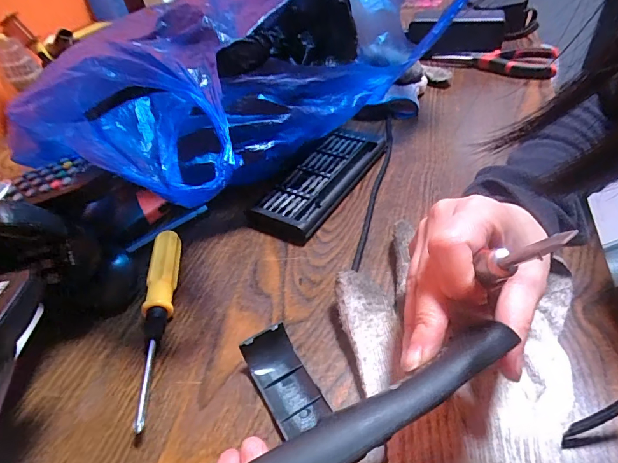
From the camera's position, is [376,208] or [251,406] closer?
[251,406]

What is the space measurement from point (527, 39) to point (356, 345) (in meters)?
0.522

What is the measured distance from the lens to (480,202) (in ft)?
0.634

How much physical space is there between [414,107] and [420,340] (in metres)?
0.345

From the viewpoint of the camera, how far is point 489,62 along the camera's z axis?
1.649 ft

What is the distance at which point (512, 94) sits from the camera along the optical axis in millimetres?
465

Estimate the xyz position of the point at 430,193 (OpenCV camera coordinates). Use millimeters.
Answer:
(110, -34, 354)

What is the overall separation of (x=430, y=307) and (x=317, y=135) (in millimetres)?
219

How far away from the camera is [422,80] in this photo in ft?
1.555

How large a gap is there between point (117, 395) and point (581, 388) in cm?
27.3

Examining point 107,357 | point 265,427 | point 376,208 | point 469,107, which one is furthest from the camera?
point 469,107

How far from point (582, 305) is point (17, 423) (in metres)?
0.357

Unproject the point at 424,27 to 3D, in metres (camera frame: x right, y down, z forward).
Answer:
(0.153, -0.271, 0.520)

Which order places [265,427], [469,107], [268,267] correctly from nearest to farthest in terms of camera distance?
1. [265,427]
2. [268,267]
3. [469,107]

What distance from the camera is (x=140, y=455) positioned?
222mm

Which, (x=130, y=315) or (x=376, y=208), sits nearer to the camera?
(x=130, y=315)

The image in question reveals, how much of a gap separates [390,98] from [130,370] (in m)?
0.356

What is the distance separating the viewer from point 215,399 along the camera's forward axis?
0.240 m

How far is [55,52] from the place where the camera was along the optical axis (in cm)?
54.1

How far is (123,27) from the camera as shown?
16.49 inches

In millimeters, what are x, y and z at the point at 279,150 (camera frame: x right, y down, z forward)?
(-24, -66, 328)

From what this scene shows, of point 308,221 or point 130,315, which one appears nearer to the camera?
point 130,315

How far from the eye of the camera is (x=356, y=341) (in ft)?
0.778
